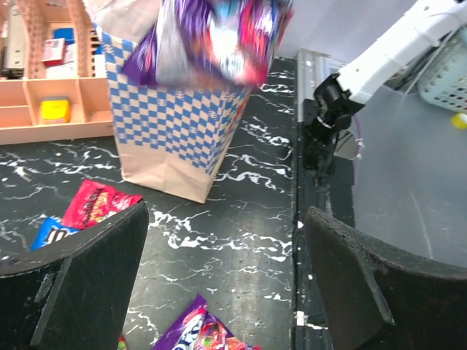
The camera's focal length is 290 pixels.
**how much to nudge the hand left or right for the red packet located at (98, 200)**
217mm left

**how much to nudge the hand left or right for the blue chocolate packet located at (52, 231)**
267mm left

**Teleop check — nudging the hand 400mm forward, would it still be short of the red packet located at (98, 200)? Reply YES or NO.**
NO

**Tell me the along-axis distance from the gripper's tips to the blue chocolate packet located at (52, 231).**
Around 131mm

